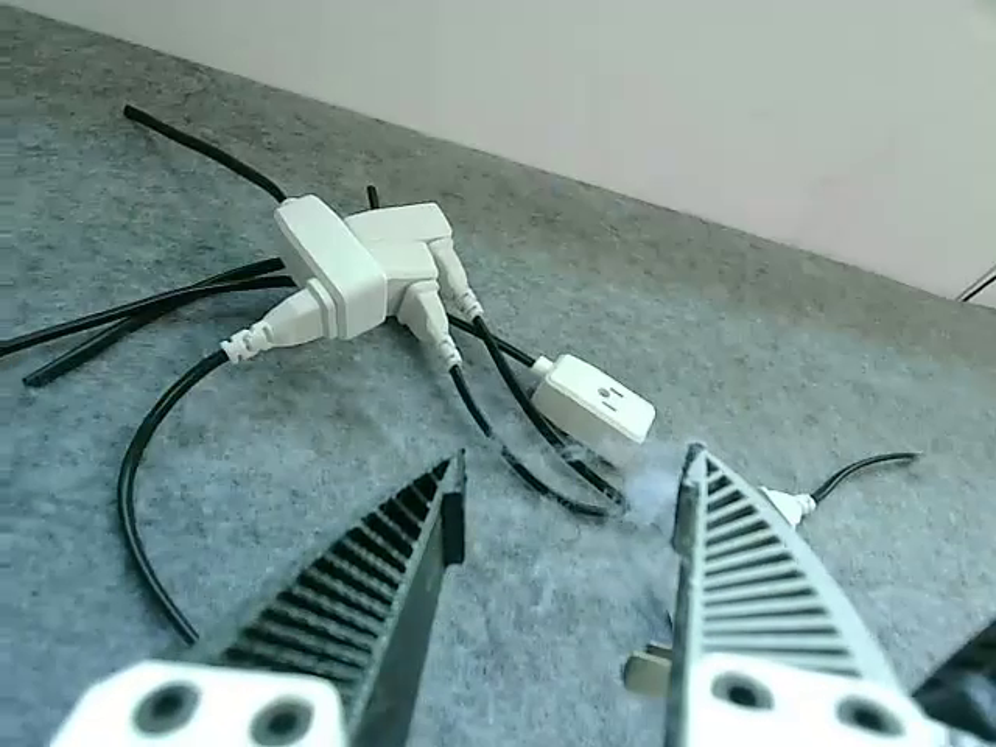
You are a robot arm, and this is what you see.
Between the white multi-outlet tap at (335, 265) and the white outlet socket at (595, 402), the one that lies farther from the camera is the white outlet socket.
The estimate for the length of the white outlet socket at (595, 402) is 5 cm.
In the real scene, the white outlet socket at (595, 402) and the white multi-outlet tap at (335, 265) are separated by 12 cm, point to point.
